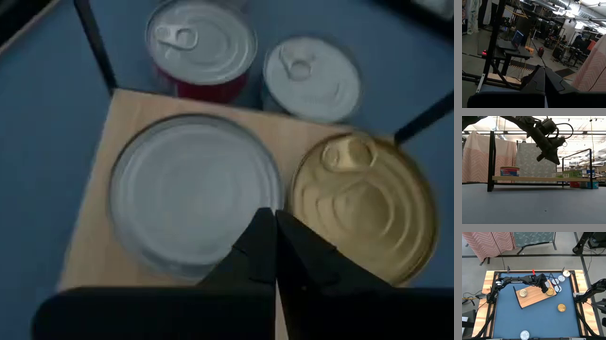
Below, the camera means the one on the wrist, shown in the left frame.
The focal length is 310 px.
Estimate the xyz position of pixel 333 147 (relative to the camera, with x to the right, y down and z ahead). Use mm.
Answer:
(68, -14, 189)

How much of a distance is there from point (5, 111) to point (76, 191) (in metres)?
0.085

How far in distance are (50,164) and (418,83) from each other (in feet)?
1.118

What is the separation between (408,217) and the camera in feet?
0.578

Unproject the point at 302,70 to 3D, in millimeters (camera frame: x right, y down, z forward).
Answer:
(61, -81, 245)

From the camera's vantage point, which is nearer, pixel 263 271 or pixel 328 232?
pixel 263 271

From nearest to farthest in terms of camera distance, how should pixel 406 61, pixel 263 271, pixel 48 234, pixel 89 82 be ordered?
pixel 263 271 < pixel 48 234 < pixel 89 82 < pixel 406 61

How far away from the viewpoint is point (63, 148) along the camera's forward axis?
0.781 ft

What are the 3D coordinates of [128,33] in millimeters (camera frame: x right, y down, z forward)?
(-88, -122, 281)

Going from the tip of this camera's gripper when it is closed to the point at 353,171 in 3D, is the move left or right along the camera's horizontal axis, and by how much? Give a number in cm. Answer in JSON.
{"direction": "right", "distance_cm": 6.2}

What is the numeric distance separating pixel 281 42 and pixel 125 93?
5.30 inches

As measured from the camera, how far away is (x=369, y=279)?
0.191ft

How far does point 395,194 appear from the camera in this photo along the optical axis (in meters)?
0.182

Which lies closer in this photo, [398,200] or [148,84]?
[398,200]

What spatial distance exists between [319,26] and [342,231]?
8.96 inches

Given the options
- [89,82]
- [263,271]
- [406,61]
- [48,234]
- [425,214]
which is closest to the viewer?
[263,271]

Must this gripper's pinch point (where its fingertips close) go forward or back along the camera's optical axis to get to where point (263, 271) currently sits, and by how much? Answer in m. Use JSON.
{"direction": "back", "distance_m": 0.045}

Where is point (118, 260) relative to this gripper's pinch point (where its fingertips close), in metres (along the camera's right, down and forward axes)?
(-0.078, 0.030, 0.066)

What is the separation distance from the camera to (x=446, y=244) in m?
0.242

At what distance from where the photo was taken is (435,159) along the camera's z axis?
26.9 cm

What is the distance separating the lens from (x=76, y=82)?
258 millimetres

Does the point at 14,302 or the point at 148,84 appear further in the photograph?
the point at 148,84

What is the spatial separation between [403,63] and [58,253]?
0.352m

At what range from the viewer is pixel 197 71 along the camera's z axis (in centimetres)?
23.9

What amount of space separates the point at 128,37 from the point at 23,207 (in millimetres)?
165

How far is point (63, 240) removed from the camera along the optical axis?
8.49 inches

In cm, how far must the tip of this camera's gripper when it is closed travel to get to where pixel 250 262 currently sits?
4.3
